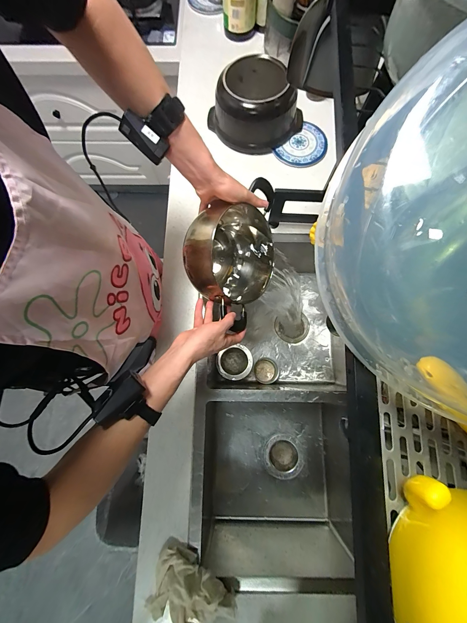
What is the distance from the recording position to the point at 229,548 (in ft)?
1.81

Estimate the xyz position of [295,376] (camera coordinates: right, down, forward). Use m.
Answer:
(0.186, 0.196, 0.749)

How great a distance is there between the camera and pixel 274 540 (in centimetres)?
58.0

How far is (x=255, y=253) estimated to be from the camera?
55.8 centimetres

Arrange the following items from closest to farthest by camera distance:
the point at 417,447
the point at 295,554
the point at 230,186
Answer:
1. the point at 417,447
2. the point at 230,186
3. the point at 295,554

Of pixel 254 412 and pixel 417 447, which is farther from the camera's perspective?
pixel 254 412

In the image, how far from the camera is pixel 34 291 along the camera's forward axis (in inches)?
9.09

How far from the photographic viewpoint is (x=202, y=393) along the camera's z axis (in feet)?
1.87

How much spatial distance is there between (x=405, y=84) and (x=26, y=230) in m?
0.26

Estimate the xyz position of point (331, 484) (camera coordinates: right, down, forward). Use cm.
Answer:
(27.5, 48.6, 69.6)

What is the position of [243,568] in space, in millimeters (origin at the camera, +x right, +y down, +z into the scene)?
(20, 515, 498)

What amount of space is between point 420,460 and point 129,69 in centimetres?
52.4

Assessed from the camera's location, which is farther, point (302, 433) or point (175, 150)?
point (302, 433)

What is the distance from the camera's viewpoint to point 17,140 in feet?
0.71

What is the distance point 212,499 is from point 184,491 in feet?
0.67

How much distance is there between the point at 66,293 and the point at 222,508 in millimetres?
675

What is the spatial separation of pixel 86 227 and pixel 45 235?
6.0cm

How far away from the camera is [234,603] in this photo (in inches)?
17.51

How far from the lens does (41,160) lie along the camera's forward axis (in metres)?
0.24

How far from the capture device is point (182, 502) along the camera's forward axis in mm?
510

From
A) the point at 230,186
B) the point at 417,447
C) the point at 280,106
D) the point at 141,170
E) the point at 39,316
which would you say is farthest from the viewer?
the point at 141,170

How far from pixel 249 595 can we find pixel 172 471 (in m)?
0.26

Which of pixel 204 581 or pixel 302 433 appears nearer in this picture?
pixel 204 581
